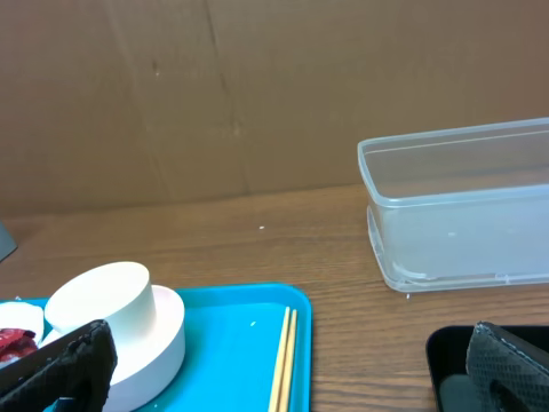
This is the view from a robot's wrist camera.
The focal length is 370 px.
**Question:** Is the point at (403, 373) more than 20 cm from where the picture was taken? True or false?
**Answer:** True

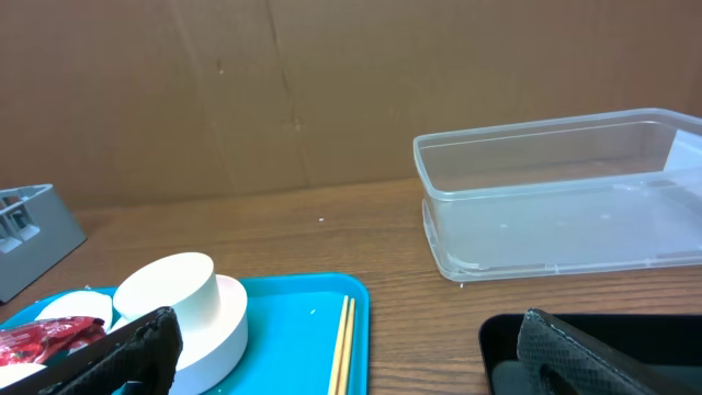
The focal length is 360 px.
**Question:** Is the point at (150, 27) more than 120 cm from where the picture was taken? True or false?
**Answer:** False

